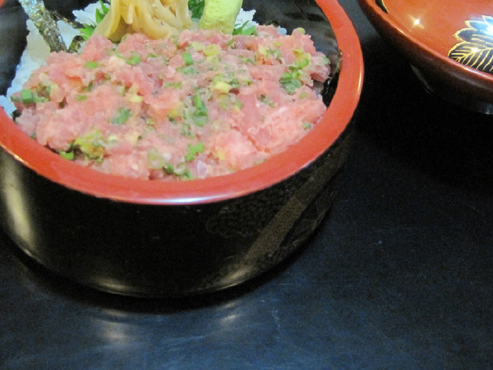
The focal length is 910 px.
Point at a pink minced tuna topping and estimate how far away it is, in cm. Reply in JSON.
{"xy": [175, 101], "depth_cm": 36.8}
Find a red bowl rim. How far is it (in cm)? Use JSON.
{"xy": [153, 187], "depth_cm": 33.2}
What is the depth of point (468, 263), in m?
0.419
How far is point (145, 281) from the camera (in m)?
0.357
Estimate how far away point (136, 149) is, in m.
0.355
